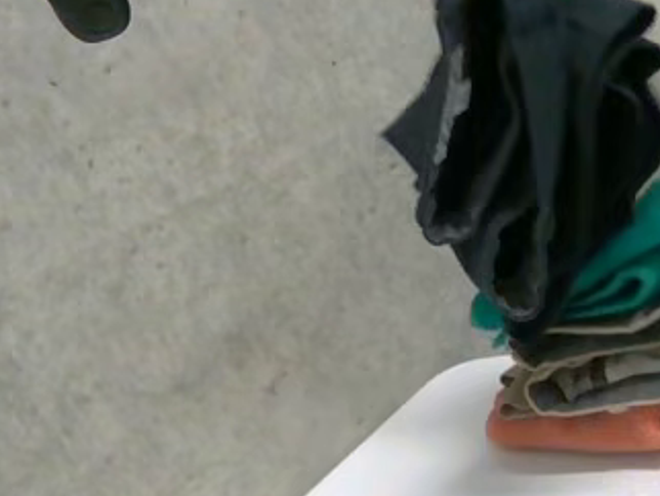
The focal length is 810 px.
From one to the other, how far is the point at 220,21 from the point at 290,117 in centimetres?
12.5

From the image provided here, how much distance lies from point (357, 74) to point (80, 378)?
492 millimetres

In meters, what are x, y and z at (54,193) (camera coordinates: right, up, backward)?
(-0.228, 0.046, -0.693)

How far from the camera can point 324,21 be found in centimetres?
95.4

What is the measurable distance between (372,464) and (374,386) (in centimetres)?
11.3

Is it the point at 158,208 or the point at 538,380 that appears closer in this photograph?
the point at 538,380

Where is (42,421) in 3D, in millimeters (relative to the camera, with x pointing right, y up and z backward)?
(-221, -133, -650)

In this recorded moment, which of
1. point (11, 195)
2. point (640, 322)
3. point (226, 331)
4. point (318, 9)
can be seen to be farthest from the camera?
point (318, 9)

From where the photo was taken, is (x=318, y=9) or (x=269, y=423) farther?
(x=318, y=9)

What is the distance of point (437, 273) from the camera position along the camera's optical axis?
3.275 ft

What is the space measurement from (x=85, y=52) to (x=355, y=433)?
0.46m

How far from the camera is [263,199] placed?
2.756 ft

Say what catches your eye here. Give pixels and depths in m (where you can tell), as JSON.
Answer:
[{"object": "dark garment", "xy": [540, 126]}, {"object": "orange garment", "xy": [634, 427], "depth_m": 0.535}]

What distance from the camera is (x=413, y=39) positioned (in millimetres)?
1063

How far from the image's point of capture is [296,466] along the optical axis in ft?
2.63

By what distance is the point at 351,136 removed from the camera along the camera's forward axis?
3.104 feet

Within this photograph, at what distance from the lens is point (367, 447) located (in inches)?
33.03

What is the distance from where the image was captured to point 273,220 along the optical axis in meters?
0.84
